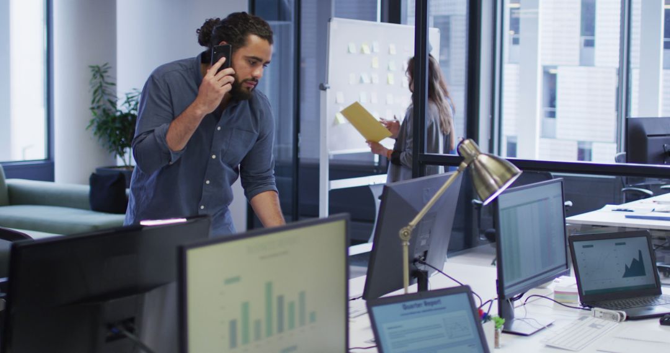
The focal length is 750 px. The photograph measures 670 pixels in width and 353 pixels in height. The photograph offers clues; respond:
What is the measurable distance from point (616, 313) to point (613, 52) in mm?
4405

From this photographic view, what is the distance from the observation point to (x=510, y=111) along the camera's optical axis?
6.70 metres

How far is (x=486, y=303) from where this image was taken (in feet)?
7.74

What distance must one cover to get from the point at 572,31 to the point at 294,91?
2.41 metres

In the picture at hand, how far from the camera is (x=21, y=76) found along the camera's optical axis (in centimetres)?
651

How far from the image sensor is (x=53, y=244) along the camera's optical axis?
1.31 metres

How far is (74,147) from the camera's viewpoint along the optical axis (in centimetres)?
670

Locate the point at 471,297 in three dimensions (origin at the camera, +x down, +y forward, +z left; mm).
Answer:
(269, 1668, -303)

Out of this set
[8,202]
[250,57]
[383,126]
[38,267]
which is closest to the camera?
[38,267]

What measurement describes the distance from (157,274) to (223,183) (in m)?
1.07

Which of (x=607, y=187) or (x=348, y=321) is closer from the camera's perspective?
(x=348, y=321)

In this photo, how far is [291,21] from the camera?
21.3ft

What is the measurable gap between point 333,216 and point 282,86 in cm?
532

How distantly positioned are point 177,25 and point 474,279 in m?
4.97

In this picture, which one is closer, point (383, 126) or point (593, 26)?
point (383, 126)

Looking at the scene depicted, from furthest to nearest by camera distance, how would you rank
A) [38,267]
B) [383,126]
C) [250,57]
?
[383,126], [250,57], [38,267]

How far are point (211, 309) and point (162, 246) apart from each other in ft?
1.11

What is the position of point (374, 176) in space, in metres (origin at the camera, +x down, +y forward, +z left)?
(0.00, 5.48, -0.29)

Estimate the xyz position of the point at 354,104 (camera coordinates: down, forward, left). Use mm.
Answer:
(-449, 4711, -122)

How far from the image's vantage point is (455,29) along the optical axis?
6547mm

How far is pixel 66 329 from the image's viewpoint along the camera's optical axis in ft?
4.47

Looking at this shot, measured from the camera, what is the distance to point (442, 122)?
4.68 meters

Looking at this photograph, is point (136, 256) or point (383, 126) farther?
point (383, 126)
